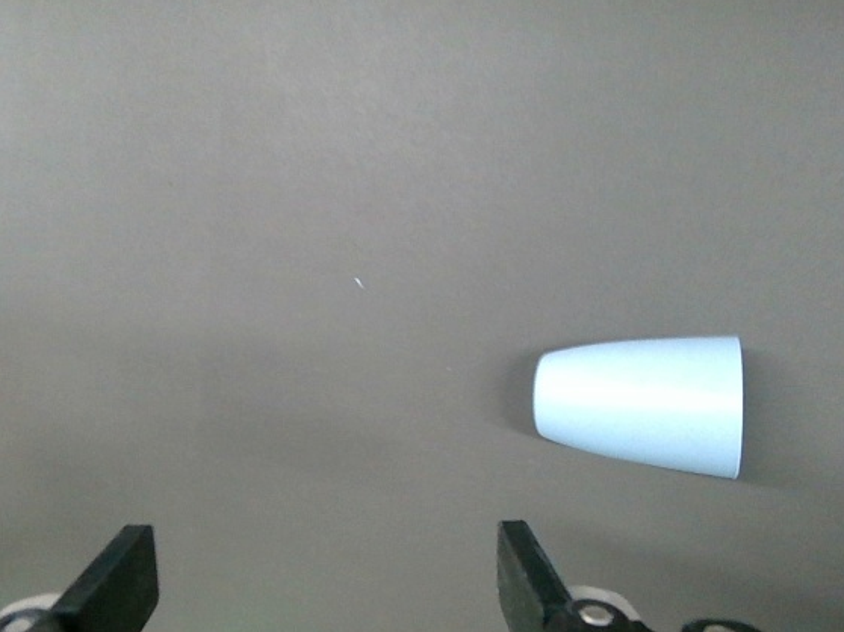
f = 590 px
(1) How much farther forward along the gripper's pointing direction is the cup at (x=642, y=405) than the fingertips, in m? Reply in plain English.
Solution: Projected onto the approach axis, the distance from the fingertips to the cup at (x=642, y=405) comes to 0.152 metres.
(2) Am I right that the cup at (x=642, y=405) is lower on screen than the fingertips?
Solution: No.
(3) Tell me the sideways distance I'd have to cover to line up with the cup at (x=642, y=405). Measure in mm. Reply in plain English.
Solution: Compared with the fingertips, the cup at (x=642, y=405) sits off to the side by 158 millimetres right.
